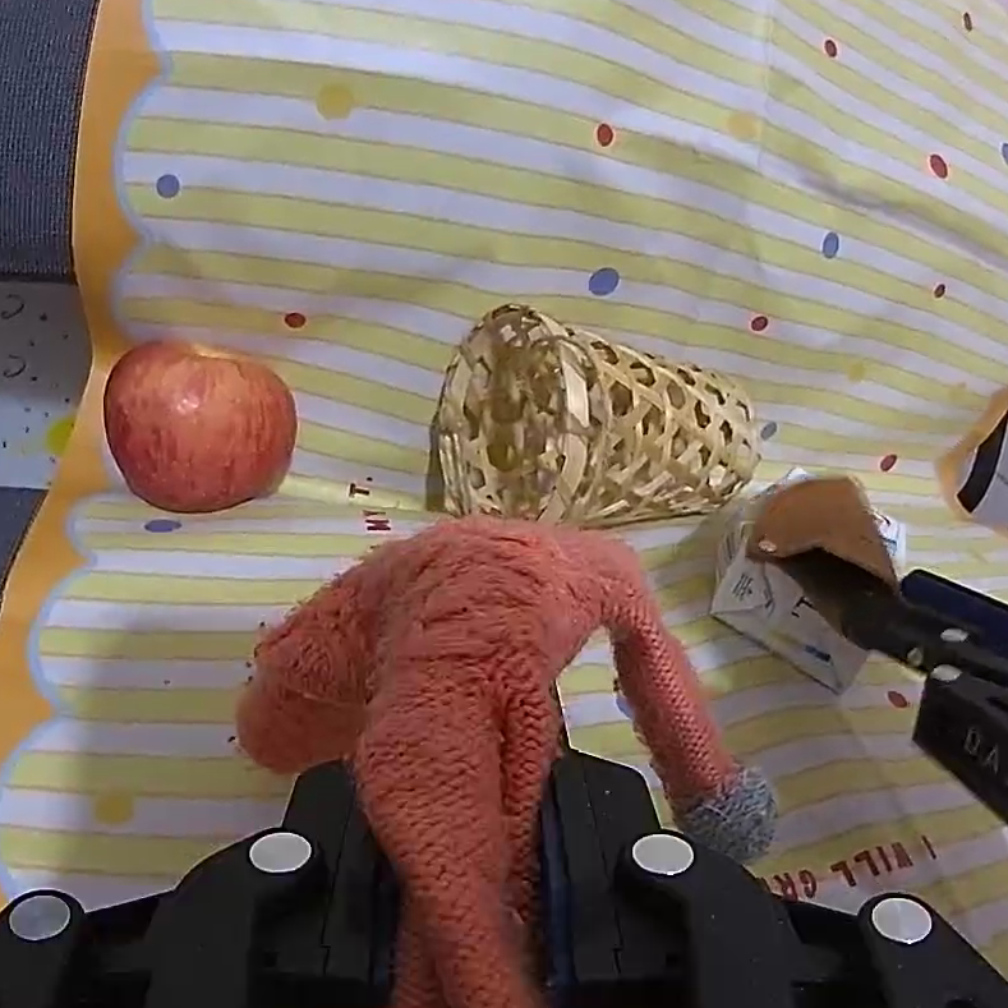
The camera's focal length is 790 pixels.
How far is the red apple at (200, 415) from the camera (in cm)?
30.6
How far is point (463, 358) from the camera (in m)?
0.331
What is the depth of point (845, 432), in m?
0.447
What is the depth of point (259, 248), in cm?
29.5
